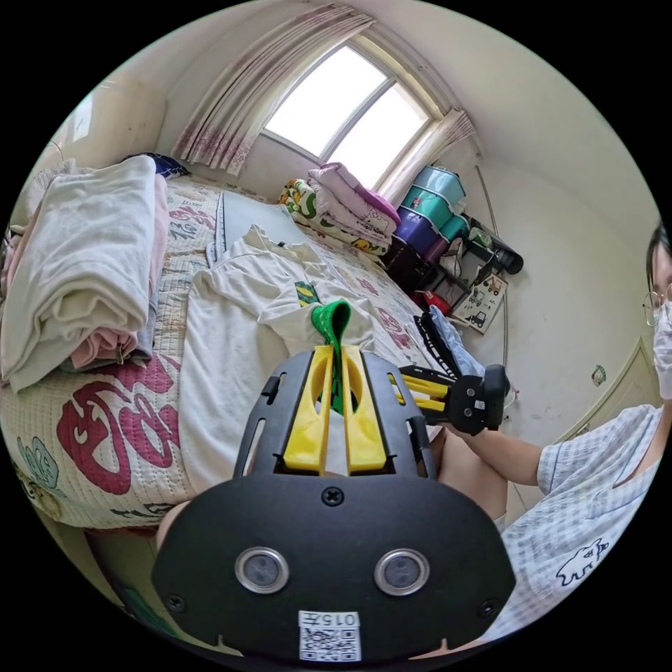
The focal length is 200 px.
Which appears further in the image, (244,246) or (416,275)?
(416,275)

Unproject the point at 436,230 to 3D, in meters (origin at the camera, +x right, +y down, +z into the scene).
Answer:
(1.106, -1.177, 1.827)

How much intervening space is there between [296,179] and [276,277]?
5.650 feet

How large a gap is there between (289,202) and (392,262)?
1.175 metres

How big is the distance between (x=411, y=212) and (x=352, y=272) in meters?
1.514

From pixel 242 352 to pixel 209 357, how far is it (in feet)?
0.165

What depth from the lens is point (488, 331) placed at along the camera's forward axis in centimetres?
190.2

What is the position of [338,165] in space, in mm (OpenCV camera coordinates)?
(18, -1184, 1055)

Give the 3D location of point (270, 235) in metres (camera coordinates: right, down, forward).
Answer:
(-0.282, -0.433, 0.751)

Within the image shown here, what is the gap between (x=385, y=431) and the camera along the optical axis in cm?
6.8

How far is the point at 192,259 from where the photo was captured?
38.4 cm

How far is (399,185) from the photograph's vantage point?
1.761 meters

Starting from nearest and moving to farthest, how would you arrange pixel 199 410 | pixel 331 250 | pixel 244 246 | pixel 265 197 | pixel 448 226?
pixel 199 410 → pixel 244 246 → pixel 331 250 → pixel 265 197 → pixel 448 226

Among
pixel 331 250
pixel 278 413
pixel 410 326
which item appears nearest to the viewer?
pixel 278 413

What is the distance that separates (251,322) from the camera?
314 mm

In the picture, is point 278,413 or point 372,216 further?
point 372,216

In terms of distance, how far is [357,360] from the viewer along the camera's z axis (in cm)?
10.6

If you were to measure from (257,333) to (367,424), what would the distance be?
0.277 meters

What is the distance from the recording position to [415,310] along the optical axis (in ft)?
4.202

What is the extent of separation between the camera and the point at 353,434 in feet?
0.225

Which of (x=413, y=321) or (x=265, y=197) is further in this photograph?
(x=265, y=197)

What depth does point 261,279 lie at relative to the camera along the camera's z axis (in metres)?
0.437

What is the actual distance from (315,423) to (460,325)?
243.0 cm
